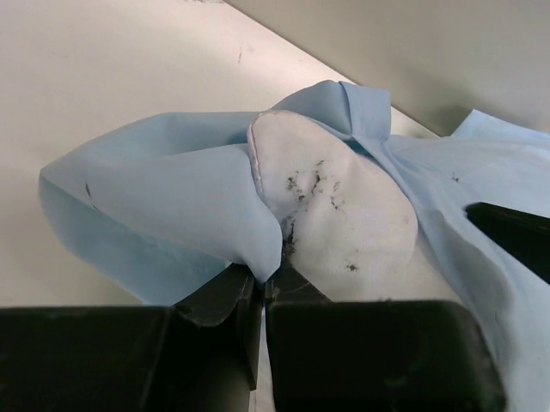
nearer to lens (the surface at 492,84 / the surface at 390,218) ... The surface at 390,218.
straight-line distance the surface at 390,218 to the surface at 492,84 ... 43.5 centimetres.
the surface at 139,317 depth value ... 3.3 centimetres.
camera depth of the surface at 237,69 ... 43.6 centimetres.
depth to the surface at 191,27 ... 41.7 centimetres.
